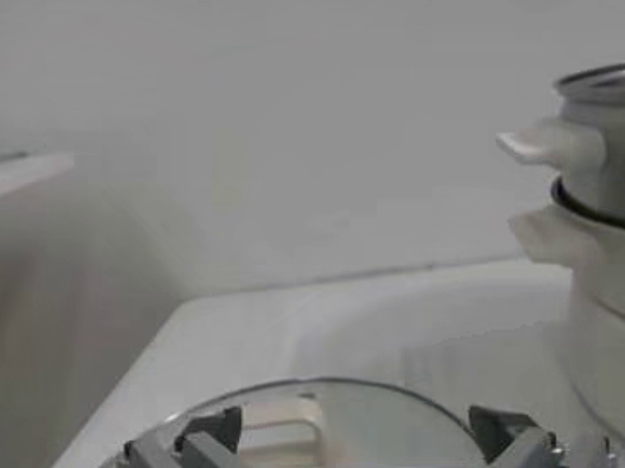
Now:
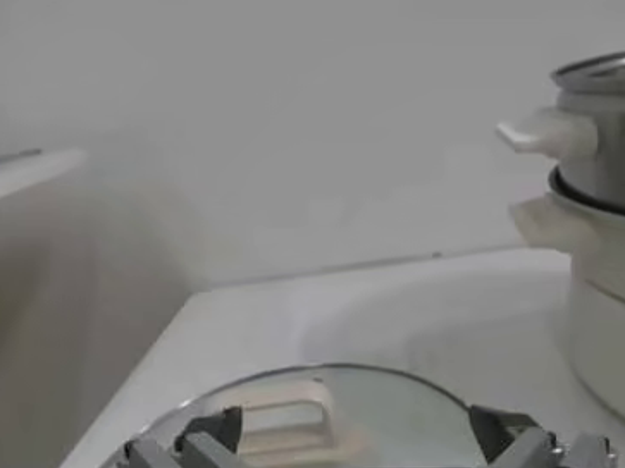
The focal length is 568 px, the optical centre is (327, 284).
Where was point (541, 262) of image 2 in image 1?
[542, 277]
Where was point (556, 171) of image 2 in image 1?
[559, 183]
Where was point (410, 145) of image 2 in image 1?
[407, 153]
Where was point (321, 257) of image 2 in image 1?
[314, 266]
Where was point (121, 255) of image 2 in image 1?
[110, 261]
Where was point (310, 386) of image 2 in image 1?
[302, 402]
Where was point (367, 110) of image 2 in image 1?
[363, 118]
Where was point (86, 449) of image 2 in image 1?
[68, 465]
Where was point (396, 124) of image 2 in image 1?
[393, 132]
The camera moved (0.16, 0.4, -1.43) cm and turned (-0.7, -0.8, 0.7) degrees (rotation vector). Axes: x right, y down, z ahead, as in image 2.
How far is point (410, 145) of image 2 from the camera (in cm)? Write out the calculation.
In image 1: (407, 153)
Lens distortion: small
Without the rotation = (407, 153) rotated by (0.7, 0.8, -0.7) degrees = (414, 144)
Shift in x = 414 - 410 = 4 px, too small to triangulate
Depth ≈ 66.9 cm
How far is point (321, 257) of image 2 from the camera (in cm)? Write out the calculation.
In image 1: (314, 266)
Lens distortion: small
Without the rotation = (314, 266) rotated by (0.7, 0.8, -0.7) degrees = (322, 259)
Shift in y = 259 - 257 = 2 px, too small to triangulate
Depth ≈ 72.8 cm
